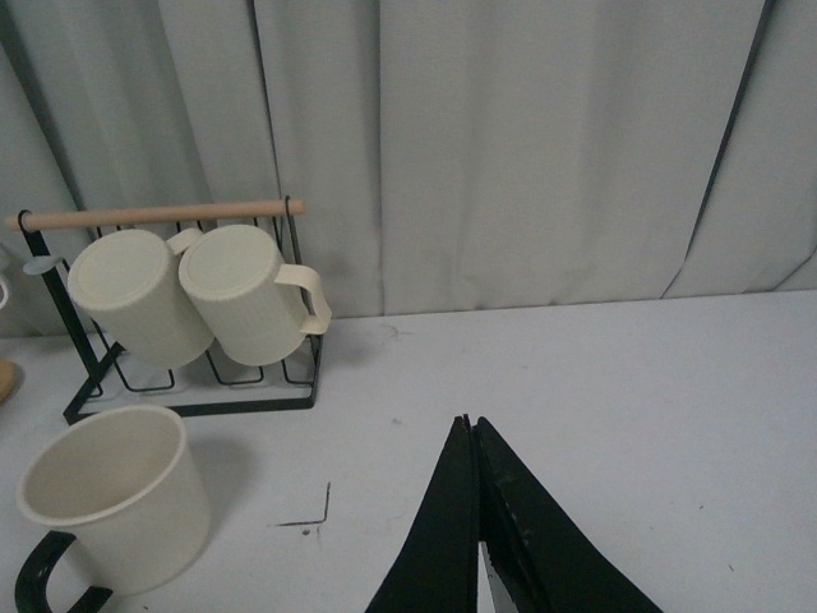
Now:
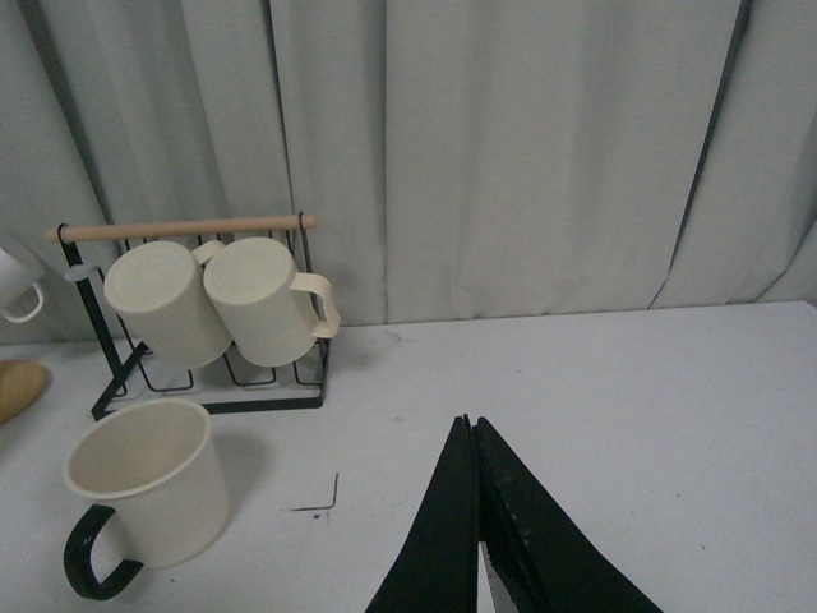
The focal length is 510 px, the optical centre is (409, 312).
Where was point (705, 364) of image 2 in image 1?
[723, 359]
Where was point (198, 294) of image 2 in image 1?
[174, 288]
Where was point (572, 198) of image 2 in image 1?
[583, 180]
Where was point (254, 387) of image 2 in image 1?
[240, 386]
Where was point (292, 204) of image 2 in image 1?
[280, 189]
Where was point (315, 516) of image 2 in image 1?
[305, 532]
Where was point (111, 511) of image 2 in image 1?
[71, 538]
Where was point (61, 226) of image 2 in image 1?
[23, 213]
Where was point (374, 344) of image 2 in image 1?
[370, 337]
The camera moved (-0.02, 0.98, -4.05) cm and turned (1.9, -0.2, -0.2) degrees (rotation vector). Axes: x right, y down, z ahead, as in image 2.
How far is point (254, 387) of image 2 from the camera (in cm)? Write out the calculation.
Match in image 1: (240, 386)
Lens distortion: small
Without the rotation = (240, 386) rotated by (-1.9, 0.2, 0.2) degrees = (241, 403)
Shift in y = 403 − 387 = 16 px
Pixels from centre = 403 − 312 = 91 px
Depth = (focal length × move down − pixels from centre × move ahead) ÷ shift = (510 × 0.98 − 91 × (-4.05)) ÷ 16 = (499.8 − (-368.55)) ÷ 16 = 868.35 ÷ 16 = 54.3 cm
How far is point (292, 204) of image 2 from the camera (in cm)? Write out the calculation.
Match in image 1: (280, 189)
Lens distortion: small
Without the rotation = (280, 189) rotated by (-1.9, 0.2, 0.2) degrees = (283, 206)
Shift in x = 283 − 292 = -9 px, too small to triangulate
Estimated depth ≈ 52.6 cm
